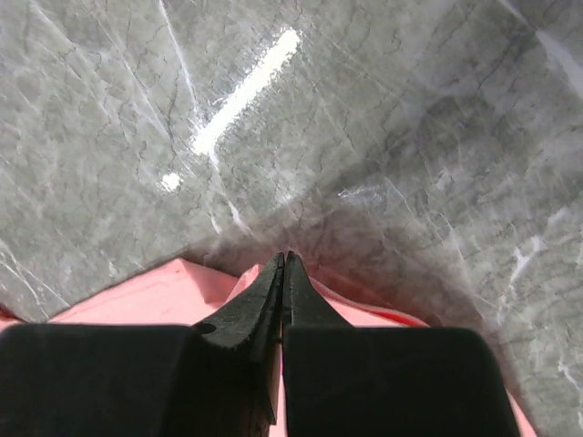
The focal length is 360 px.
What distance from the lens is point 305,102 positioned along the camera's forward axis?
135 mm

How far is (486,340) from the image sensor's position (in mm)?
188

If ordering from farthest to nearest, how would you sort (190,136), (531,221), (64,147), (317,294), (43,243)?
(43,243) > (64,147) > (190,136) > (531,221) > (317,294)

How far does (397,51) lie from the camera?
0.380ft

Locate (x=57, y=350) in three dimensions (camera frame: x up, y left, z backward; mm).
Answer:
(-12, 22, -32)

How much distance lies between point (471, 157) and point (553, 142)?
0.025 meters

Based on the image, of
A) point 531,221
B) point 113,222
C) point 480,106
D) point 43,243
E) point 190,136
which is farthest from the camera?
point 43,243

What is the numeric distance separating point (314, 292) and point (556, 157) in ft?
0.317

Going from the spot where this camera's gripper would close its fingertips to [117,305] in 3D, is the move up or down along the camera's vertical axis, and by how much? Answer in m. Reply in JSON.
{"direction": "down", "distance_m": 0.048}

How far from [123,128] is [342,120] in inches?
4.09

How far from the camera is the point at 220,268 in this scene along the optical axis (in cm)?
21.2

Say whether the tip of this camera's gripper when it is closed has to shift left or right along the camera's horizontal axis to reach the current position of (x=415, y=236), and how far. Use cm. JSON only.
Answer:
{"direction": "right", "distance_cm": 5.7}

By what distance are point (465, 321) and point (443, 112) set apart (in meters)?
0.114

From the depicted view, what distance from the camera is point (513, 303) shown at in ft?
0.549

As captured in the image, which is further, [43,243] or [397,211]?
[43,243]

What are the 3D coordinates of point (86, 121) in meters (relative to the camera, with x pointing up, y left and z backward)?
(0.046, 0.102, -0.171)

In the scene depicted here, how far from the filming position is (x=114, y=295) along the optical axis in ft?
0.864

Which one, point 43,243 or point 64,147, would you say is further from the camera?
point 43,243

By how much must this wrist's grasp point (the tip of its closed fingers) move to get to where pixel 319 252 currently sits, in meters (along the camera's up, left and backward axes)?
(0.000, -0.016, -0.033)

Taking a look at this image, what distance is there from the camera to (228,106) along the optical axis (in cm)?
14.5

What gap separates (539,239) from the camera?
14.3 cm

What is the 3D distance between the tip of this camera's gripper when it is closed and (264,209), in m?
0.035

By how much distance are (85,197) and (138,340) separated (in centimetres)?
20.6

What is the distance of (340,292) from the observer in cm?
19.5

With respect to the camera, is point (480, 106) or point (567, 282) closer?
point (480, 106)

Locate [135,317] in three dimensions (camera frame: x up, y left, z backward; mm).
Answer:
(-74, 121, -263)

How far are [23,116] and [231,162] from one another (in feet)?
0.377
